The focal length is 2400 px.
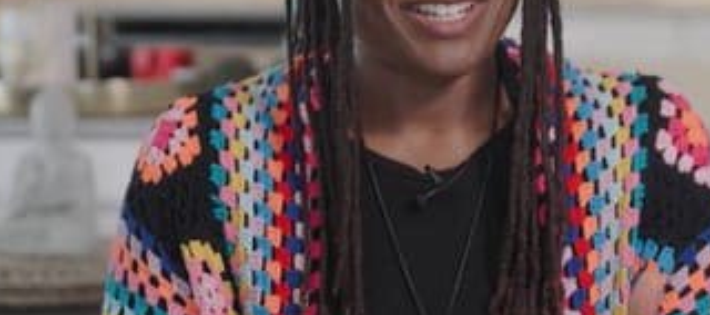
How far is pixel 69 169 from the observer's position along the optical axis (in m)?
2.66

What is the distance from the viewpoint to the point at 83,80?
3.21 meters

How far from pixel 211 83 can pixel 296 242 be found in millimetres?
1452

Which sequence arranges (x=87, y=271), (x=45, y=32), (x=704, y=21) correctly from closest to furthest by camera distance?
(x=87, y=271)
(x=45, y=32)
(x=704, y=21)

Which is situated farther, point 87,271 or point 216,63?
point 216,63

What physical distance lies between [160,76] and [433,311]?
152cm

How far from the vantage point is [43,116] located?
107 inches

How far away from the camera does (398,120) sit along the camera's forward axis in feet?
6.10

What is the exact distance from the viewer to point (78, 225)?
8.74ft

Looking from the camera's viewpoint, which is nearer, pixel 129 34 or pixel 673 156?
pixel 673 156

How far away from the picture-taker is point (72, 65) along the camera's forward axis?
3.16m

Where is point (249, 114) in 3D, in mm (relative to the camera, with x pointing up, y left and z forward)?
(34, 83, 1888)

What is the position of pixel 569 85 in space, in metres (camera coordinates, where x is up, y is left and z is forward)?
(0.06, -0.17, 1.89)

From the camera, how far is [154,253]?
1.86 m

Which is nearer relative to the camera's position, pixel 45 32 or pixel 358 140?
pixel 358 140

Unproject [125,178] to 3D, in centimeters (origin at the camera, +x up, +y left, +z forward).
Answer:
(-3, 30, 310)

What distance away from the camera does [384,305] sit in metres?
1.83

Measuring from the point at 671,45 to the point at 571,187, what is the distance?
10.6ft

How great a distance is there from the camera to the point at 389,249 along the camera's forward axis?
1831 mm

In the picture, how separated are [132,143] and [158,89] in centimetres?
12

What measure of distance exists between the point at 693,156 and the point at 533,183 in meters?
0.13

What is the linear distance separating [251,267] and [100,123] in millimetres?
1299

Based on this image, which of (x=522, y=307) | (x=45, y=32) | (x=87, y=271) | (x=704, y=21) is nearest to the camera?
(x=522, y=307)
